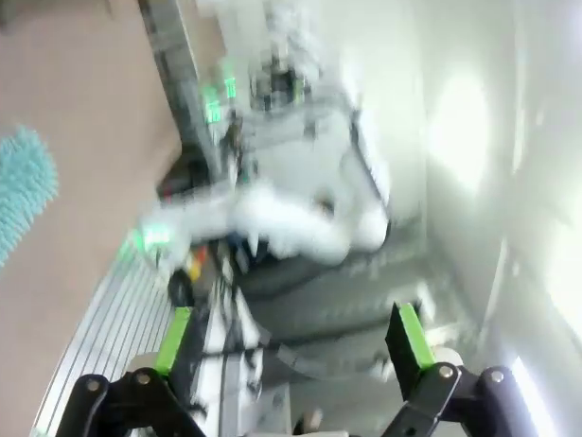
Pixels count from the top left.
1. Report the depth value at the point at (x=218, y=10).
234.1 cm or so.
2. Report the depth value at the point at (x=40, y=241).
39.0 cm or so.
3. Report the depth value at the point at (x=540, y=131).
169.3 cm or so.
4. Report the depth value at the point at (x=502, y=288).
243.5 cm or so.
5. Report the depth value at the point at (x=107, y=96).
62.5 cm or so.
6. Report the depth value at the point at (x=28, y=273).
35.5 cm or so.
